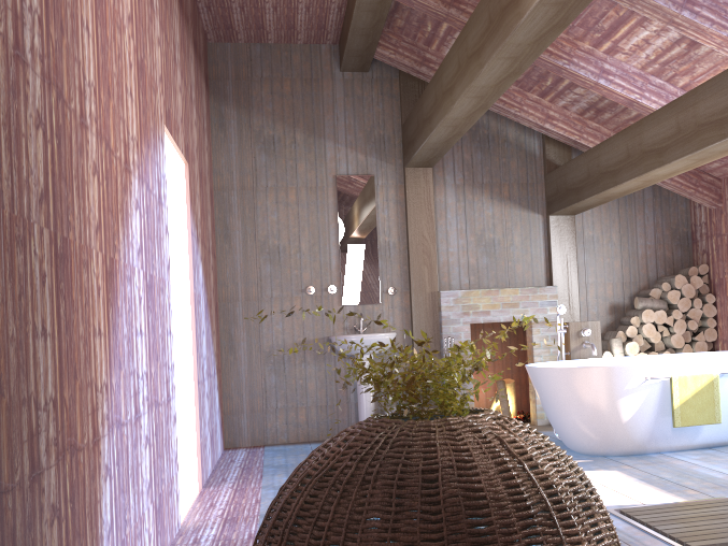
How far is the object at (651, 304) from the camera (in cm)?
905.3
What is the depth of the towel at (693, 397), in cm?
657.7
